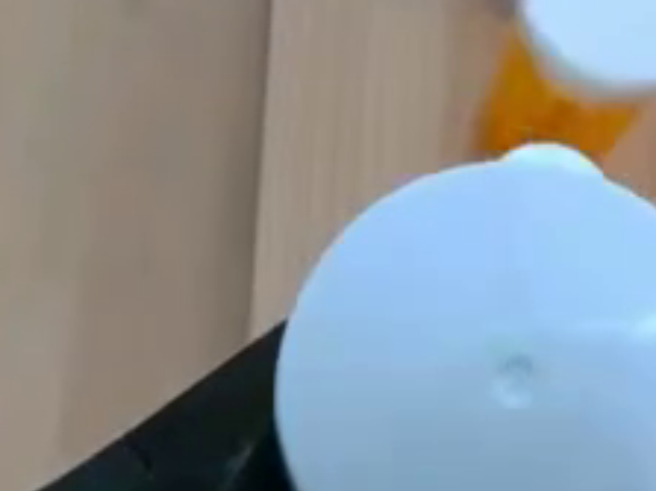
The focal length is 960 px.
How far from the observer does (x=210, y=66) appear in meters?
0.34

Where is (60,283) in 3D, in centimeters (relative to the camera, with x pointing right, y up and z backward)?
(-8.2, -1.1, -30.1)

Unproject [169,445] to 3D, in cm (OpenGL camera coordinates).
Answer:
(-1.2, -1.5, -7.5)

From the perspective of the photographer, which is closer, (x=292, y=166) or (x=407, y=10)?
(x=292, y=166)

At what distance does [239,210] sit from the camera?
0.32 metres

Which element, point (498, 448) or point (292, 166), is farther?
point (292, 166)

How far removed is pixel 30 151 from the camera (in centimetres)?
31.8

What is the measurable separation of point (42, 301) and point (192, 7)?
12.1cm

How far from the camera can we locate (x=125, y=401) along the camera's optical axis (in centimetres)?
28.9

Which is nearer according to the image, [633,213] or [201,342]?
[633,213]

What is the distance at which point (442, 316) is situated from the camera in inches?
3.00

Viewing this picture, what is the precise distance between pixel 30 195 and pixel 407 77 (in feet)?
0.41

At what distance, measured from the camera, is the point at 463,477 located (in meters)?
0.07

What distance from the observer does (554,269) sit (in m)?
0.08

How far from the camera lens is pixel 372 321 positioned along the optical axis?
7.7cm

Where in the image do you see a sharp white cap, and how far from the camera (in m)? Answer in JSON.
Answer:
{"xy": [522, 436], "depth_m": 0.073}

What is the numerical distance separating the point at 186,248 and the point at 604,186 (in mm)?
238
